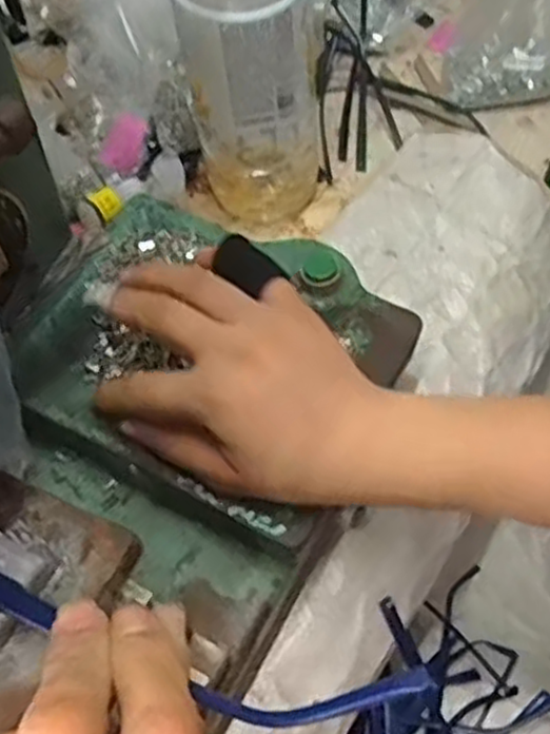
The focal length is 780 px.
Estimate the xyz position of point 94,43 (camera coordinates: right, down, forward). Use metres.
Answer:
(-0.127, -0.228, 0.557)

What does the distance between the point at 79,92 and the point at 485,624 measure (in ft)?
1.675

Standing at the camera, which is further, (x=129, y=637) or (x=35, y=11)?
(x=35, y=11)

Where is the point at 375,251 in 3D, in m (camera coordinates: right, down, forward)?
(0.068, -0.078, 0.525)

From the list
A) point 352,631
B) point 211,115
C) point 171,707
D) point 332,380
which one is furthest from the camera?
point 211,115

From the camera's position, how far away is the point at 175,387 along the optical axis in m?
0.353

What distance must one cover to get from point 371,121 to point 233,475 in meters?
0.359

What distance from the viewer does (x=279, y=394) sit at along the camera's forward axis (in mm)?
345

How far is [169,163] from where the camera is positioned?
0.565 meters

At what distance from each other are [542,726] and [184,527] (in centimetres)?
26.2

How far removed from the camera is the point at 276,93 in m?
0.453

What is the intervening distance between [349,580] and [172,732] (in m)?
0.259

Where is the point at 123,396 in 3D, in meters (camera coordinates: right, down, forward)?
(-0.071, 0.014, 0.372)

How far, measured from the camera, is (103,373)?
1.397ft

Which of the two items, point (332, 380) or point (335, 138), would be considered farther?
point (335, 138)

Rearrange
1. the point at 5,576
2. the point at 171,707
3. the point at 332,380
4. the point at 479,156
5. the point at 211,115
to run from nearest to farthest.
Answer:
1. the point at 171,707
2. the point at 5,576
3. the point at 332,380
4. the point at 211,115
5. the point at 479,156

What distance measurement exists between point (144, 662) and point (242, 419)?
157mm

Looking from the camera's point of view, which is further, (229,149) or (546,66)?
(546,66)

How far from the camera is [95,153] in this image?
0.564 m

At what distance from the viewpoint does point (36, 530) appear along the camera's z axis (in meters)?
0.255

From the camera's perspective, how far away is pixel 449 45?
2.060ft

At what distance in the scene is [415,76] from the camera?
63.4cm

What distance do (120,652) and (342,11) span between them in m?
0.552
